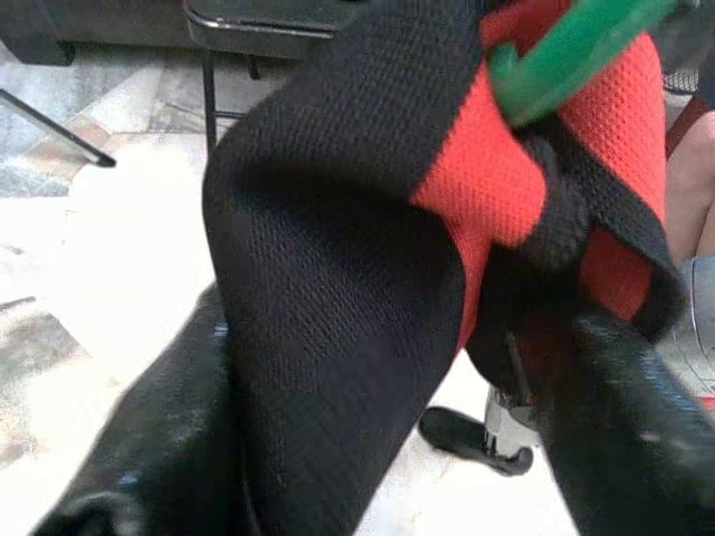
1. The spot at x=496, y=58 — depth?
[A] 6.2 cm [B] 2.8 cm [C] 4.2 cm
A
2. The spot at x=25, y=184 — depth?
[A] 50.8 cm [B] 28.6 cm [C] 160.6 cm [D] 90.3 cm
D
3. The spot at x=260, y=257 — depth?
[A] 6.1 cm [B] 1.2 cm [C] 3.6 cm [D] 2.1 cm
A
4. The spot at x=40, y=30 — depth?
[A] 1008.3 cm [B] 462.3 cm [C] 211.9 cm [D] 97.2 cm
D
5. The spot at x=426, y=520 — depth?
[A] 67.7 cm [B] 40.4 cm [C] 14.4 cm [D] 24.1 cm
A
